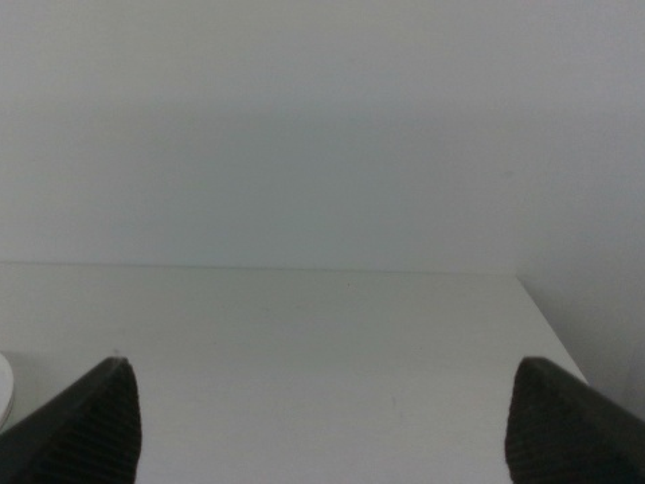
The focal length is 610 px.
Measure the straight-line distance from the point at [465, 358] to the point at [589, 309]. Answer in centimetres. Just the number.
24
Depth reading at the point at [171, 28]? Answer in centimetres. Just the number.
56
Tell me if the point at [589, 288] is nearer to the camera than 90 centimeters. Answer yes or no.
Yes.
